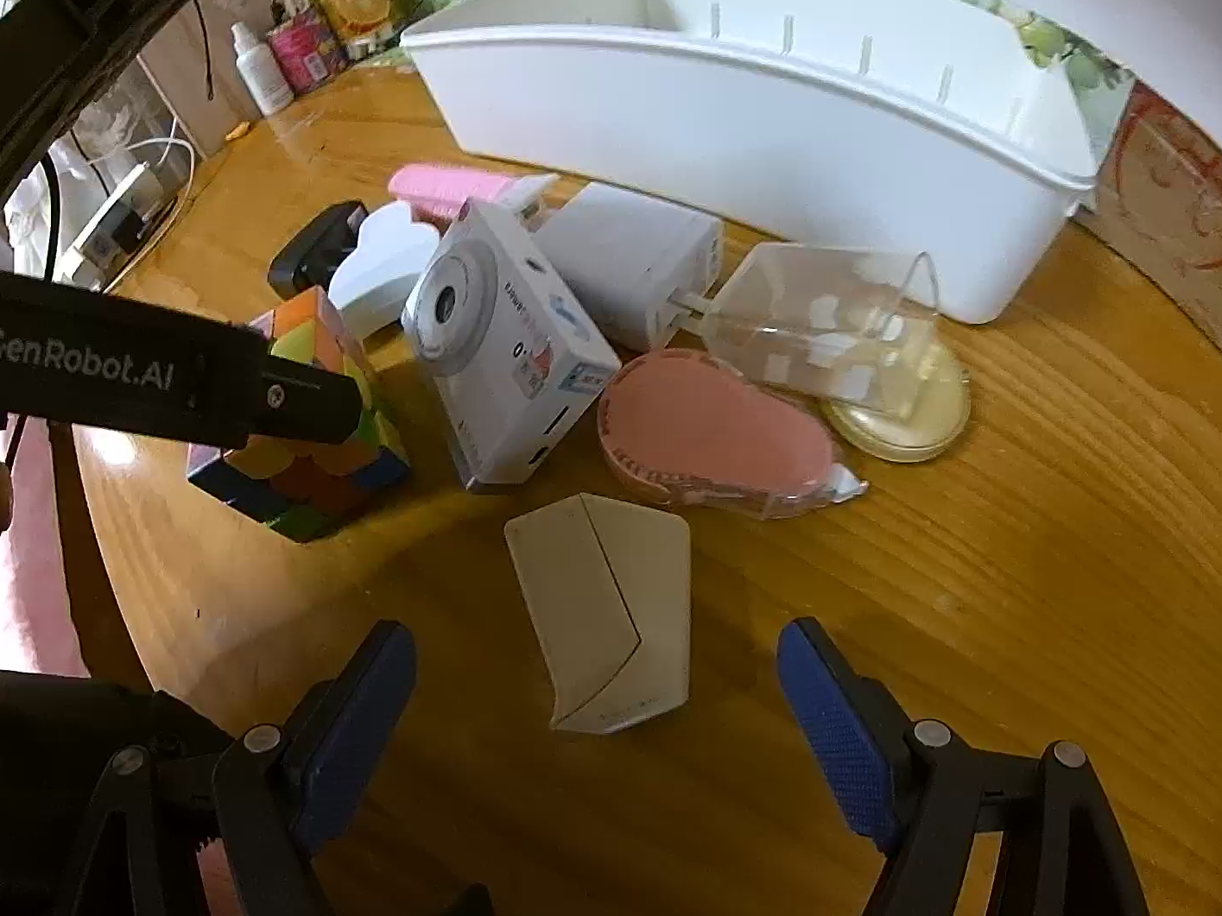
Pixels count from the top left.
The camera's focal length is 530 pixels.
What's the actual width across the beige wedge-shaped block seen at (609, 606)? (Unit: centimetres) 3.9
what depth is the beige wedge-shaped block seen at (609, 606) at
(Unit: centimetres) 12.4
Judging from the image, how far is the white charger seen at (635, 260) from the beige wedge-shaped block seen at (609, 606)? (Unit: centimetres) 10.8
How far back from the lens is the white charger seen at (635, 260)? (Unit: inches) 6.4
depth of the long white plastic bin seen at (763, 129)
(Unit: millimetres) 148
